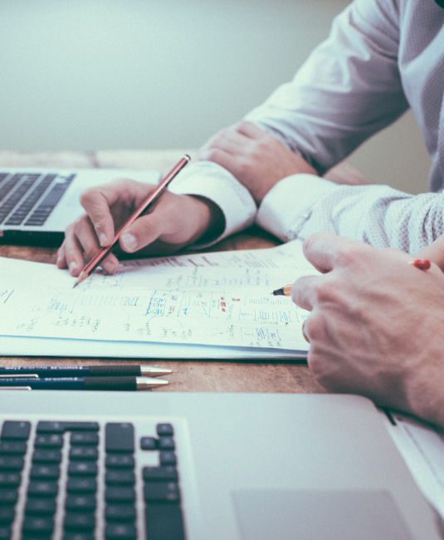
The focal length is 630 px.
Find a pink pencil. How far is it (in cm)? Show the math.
Position in the image: (132, 218)
Endpoints: (74, 285), (188, 155)
Apparent size = sqrt((188 - 74)^2 + (285 - 155)^2) = 173 px
Actual size: about 16.0 cm
Distance from the camera = focal length * actual size / apparent size = 630 * 16.0 / 173 = 58.3 cm
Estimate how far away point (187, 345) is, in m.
0.468
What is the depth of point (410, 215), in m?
0.576
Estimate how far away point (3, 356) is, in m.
0.455
